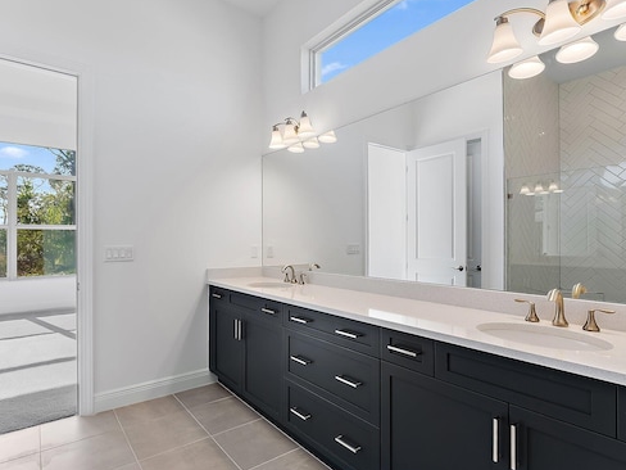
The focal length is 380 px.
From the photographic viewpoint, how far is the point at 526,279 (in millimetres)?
1776

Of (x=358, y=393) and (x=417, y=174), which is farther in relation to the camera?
(x=417, y=174)

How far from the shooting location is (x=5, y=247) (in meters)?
5.68

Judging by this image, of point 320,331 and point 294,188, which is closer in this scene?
point 320,331

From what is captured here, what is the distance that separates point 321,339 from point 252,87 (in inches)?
95.1

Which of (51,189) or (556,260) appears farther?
(51,189)

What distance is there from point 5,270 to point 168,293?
4587 mm

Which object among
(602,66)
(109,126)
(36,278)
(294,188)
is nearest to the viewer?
(602,66)

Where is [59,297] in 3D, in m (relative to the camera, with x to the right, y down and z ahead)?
(-4.22, 1.04, 6.18)

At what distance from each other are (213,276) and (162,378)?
0.86 metres

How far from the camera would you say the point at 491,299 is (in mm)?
1865

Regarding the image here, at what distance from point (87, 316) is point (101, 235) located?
56 cm

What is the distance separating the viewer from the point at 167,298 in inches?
114

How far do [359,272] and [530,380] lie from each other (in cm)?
146

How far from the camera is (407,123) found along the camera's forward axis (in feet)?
7.46

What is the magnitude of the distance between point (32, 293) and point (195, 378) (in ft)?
15.0

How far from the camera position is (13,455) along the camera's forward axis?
2.04m

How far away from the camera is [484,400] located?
1288mm

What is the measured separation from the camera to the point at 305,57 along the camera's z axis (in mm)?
3061

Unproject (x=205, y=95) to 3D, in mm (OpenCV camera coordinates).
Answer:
(-884, -1138, 3141)

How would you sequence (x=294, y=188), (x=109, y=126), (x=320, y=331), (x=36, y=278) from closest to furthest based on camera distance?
(x=320, y=331) → (x=109, y=126) → (x=294, y=188) → (x=36, y=278)

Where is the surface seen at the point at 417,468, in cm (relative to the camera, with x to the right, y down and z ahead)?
(41, 91, 150)

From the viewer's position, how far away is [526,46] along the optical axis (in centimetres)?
179
